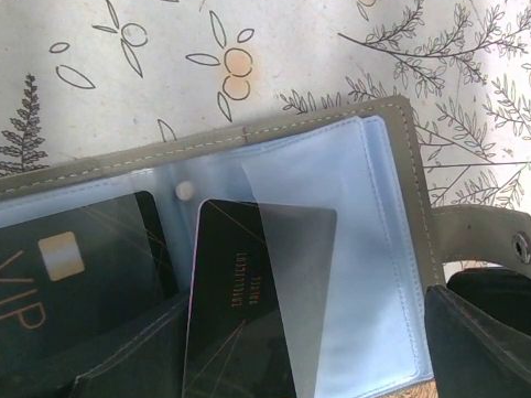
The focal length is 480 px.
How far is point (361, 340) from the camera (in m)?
0.166
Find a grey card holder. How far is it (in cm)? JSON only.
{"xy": [193, 169], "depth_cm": 14.0}
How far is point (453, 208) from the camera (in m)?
0.166
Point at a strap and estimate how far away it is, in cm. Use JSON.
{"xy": [485, 233], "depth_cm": 15.5}
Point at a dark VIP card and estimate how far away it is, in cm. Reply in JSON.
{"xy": [44, 280], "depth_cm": 11.7}
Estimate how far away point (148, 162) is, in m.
0.138
